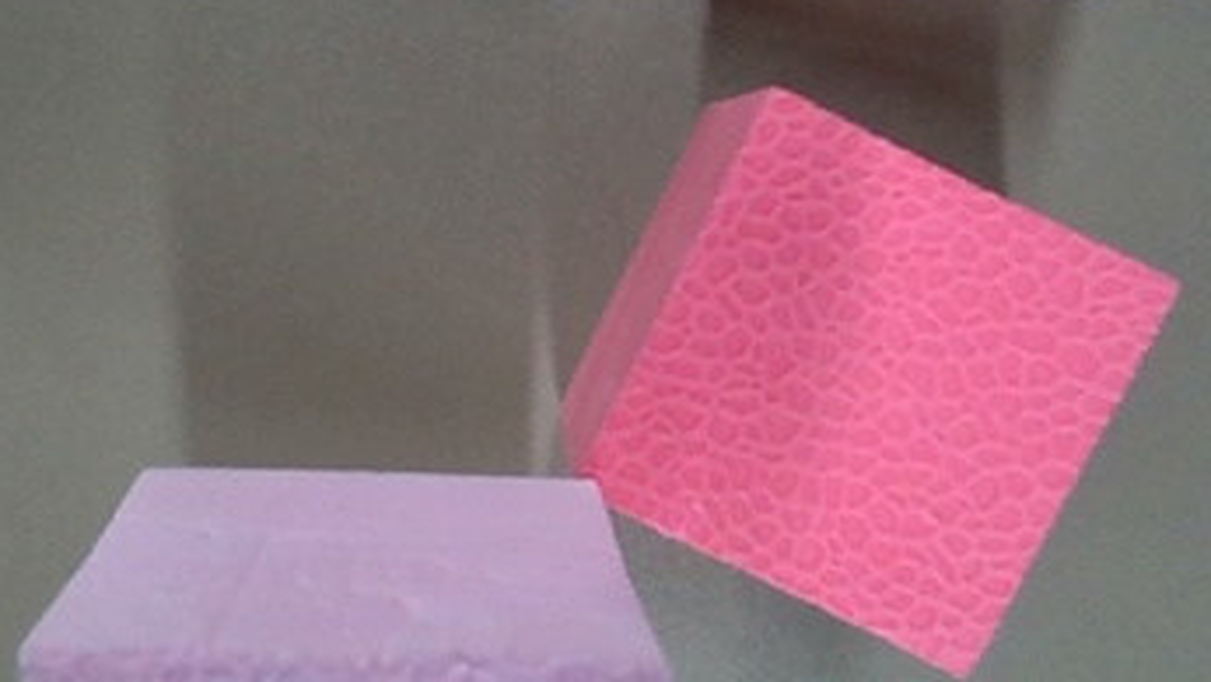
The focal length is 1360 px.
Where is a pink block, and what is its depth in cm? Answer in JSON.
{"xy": [859, 372], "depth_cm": 17.8}
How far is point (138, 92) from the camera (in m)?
0.242
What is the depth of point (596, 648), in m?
0.128
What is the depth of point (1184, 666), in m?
0.240
